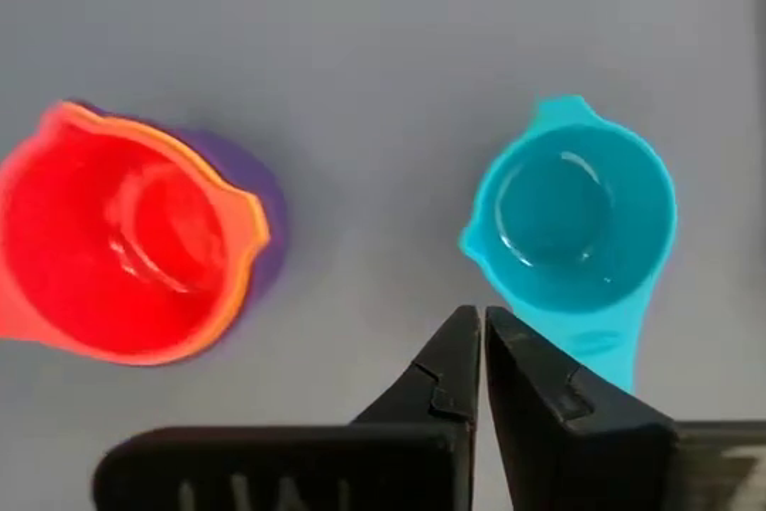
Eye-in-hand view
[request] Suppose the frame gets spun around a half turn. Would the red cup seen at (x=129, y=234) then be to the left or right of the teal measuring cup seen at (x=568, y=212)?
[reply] Right
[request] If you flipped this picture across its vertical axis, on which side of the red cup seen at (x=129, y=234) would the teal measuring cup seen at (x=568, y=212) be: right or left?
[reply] Left
